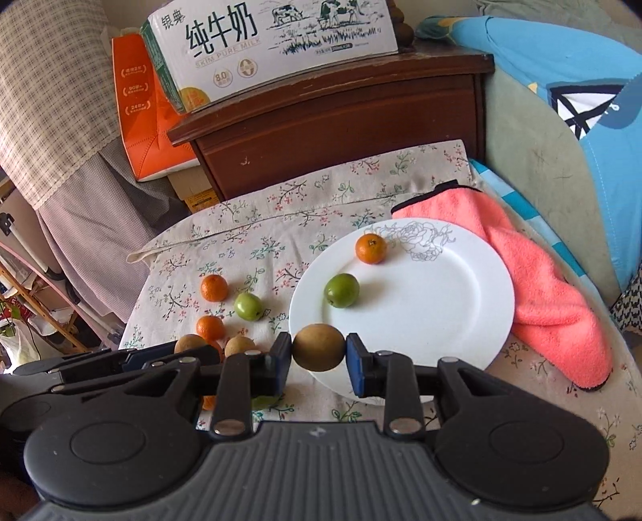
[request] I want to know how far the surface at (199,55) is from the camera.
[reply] ~0.341 m.
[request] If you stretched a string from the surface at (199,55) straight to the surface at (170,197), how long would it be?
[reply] ~0.341 m.
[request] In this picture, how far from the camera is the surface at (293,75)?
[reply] ~0.373 m.
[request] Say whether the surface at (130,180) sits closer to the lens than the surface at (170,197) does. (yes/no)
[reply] Yes.
